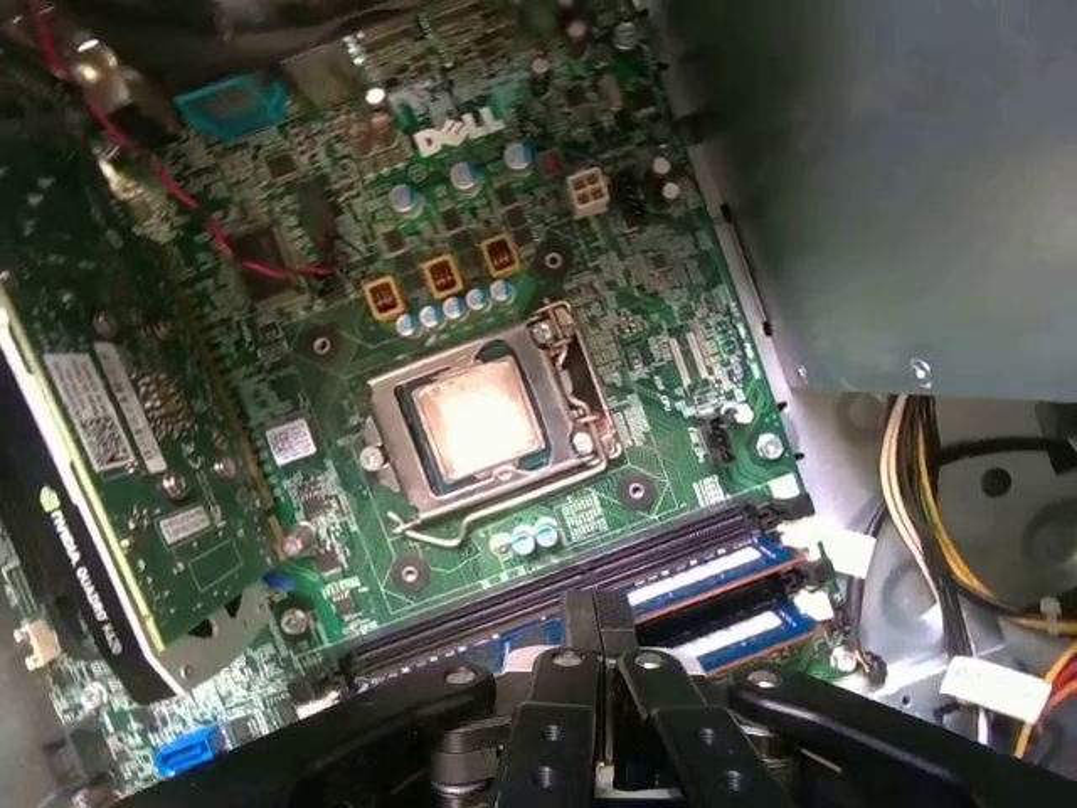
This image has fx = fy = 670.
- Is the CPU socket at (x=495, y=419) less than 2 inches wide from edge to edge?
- no
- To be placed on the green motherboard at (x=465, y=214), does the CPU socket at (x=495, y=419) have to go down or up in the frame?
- up
